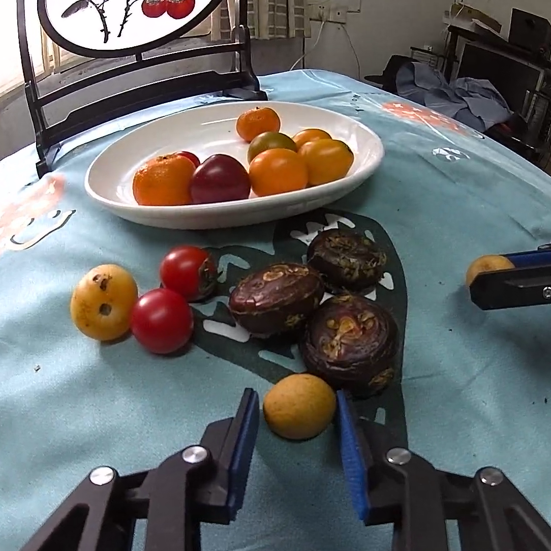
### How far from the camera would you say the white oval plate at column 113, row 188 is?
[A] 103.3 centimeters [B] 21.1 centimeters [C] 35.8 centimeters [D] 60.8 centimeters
[B]

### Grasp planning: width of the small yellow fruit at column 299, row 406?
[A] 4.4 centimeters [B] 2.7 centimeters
[B]

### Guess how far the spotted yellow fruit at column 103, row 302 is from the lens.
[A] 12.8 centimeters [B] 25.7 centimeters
[A]

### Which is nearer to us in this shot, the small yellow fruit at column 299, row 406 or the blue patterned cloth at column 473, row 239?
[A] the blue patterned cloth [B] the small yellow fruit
[B]

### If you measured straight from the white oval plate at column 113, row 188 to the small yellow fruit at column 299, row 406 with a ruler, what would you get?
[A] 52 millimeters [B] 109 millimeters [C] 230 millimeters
[C]

